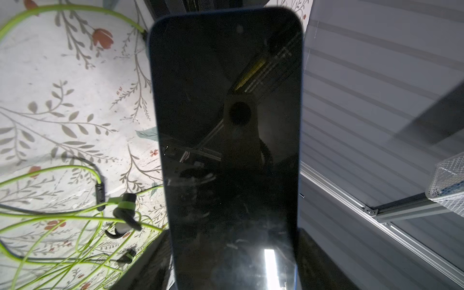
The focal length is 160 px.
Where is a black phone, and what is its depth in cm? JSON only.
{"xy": [237, 142], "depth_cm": 7.5}
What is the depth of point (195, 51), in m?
0.068
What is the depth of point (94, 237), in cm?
19.2
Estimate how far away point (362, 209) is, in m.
0.655
